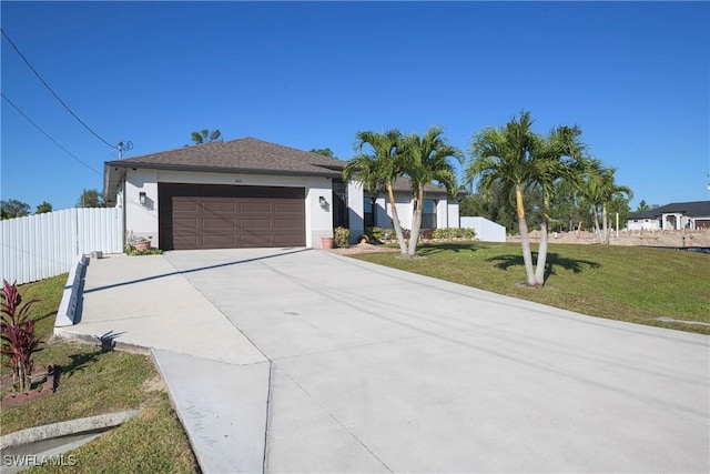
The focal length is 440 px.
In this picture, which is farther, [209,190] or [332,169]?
[332,169]

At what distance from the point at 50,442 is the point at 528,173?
32.2 ft

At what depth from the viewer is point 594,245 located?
2178 centimetres

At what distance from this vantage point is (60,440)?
3.76m

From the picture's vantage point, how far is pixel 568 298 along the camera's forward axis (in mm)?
9500

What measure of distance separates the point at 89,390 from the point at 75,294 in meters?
4.38

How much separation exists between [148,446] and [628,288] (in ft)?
39.6

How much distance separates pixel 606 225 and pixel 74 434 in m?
26.2

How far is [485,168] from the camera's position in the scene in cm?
1053

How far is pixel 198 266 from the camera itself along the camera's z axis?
11977 millimetres

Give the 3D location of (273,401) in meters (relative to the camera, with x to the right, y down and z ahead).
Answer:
(-0.73, 1.47, 3.97)

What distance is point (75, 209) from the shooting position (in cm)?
1500

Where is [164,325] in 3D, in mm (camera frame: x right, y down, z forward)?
(-2746, 1281, 6379)

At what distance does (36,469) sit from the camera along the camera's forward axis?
3.23m

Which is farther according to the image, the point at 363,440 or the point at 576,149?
the point at 576,149

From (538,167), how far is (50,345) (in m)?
9.66

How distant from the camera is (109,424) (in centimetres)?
387

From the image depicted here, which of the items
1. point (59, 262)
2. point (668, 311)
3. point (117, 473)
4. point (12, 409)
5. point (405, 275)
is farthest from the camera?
point (59, 262)

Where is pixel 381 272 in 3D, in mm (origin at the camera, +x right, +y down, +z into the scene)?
(713, 971, 12086)

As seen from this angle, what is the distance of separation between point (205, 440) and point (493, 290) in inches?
314

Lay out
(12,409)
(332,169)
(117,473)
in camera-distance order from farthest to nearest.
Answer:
1. (332,169)
2. (12,409)
3. (117,473)

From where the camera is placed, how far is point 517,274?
39.2 ft

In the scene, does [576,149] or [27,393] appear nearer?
[27,393]
